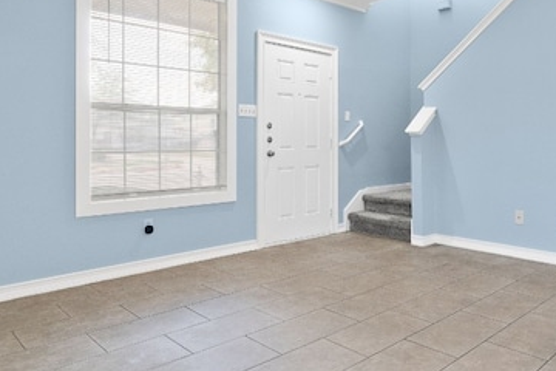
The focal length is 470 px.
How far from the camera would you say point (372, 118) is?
569cm

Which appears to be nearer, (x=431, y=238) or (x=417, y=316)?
(x=417, y=316)

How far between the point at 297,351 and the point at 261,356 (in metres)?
0.18

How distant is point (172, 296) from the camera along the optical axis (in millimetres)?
3467

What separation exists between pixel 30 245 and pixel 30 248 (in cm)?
2

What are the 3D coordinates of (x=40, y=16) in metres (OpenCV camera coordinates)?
(-1.63, -1.19, 3.45)

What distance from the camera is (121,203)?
3.89m

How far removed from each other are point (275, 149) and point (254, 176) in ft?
1.26

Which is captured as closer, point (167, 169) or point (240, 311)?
point (240, 311)

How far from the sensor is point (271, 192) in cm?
481

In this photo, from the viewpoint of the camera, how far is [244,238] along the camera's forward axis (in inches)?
184

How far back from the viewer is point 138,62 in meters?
3.91

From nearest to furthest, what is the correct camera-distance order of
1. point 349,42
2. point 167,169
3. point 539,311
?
point 539,311 < point 167,169 < point 349,42

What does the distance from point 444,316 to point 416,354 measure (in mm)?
564

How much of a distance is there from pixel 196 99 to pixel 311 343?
98.1 inches

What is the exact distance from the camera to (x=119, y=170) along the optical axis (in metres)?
3.93

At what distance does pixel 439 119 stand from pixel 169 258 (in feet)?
9.29

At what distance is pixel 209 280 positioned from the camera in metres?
3.78

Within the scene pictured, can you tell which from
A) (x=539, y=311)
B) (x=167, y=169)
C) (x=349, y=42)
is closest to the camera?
(x=539, y=311)

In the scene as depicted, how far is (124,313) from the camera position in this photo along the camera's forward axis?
318cm

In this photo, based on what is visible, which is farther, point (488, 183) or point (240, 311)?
point (488, 183)

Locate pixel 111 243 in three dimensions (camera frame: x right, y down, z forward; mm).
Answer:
(-1240, 422, 3909)

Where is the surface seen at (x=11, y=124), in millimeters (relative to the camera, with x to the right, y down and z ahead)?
(-1753, -428, 3420)
